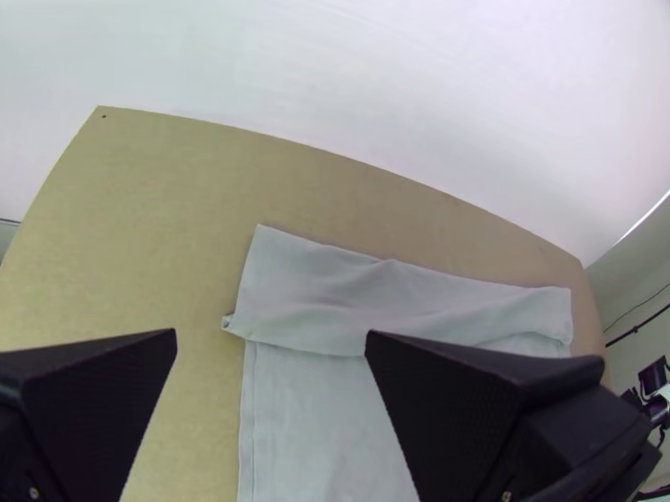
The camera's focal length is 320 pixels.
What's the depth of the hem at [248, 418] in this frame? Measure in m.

It's roughly 0.238 m from the lens.

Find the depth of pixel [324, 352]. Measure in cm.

It's 30.1 cm away.

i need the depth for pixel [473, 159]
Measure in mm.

Approximately 518 mm.

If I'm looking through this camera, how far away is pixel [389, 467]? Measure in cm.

About 26.3 cm.

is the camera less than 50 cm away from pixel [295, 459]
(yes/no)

Yes

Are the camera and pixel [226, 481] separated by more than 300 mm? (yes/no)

No

